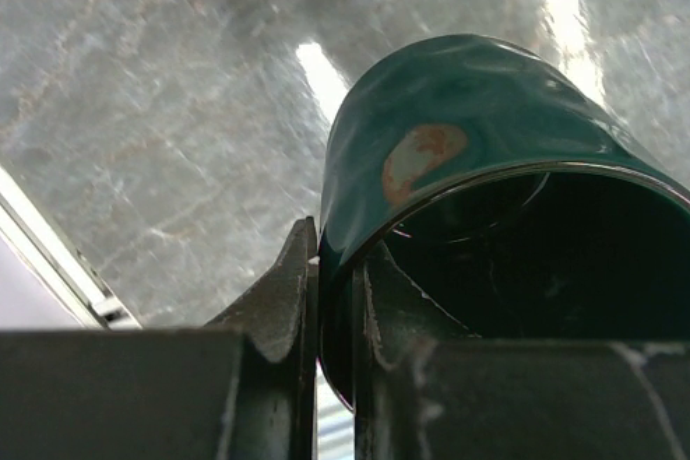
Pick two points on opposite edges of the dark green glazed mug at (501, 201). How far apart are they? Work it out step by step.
True size ≈ 6.8 cm
Opposite edges: (322, 229), (668, 176)
Size in pixels = sqrt((668 - 322)^2 + (229 - 176)^2) = 350 px
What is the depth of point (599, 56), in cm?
27.0
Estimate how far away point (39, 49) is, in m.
0.250
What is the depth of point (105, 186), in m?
0.284
